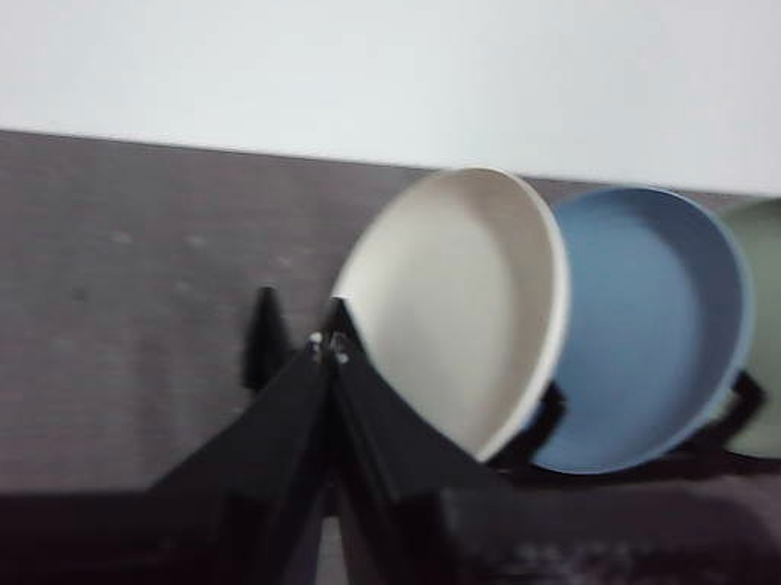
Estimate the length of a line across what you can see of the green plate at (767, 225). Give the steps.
Real size ≈ 19.9 cm
Edges: (764, 199), (764, 455)
Size in the image = 455 − 199 = 256 px
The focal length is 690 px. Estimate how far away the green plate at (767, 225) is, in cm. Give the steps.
Distance from the camera = focal length × real size ÷ size in the image = 690 × 19.9 ÷ 256 = 53.6 cm
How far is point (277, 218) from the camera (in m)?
0.69
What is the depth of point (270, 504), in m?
0.08
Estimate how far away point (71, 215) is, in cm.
61.6
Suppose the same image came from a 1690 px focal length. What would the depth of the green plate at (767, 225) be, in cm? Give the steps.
Distance from the camera = focal length × real size ÷ size in the image = 1690 × 19.9 ÷ 256 = 131.4 cm
